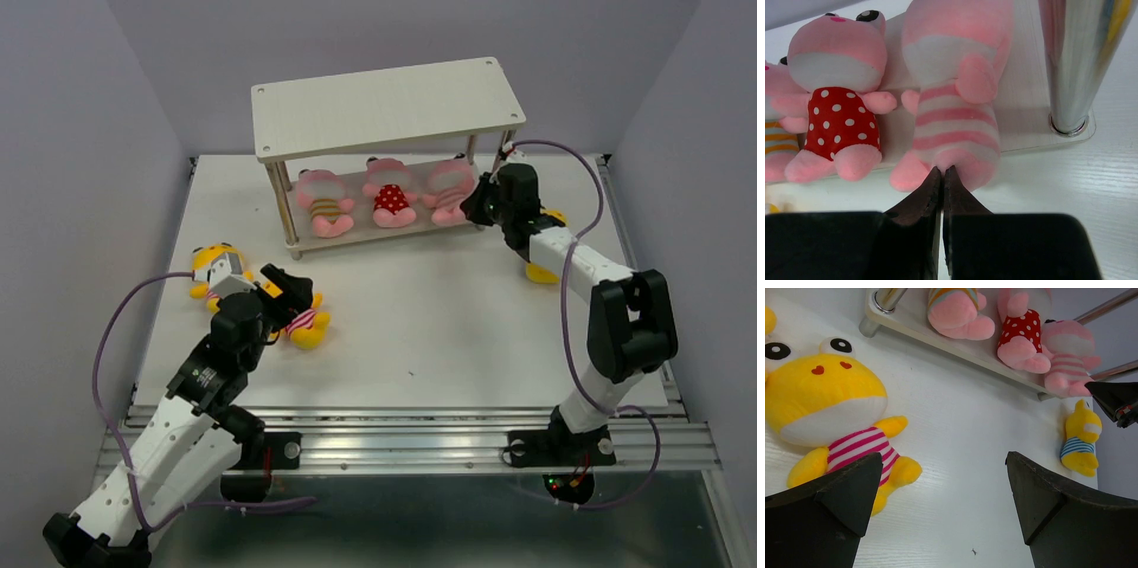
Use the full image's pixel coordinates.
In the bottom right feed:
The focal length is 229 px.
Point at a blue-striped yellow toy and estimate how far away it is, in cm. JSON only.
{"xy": [1081, 436], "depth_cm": 59.2}
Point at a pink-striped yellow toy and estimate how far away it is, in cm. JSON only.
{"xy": [829, 399], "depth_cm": 20.8}
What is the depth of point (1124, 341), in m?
0.716
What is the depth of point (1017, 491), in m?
0.130
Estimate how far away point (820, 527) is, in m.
0.081
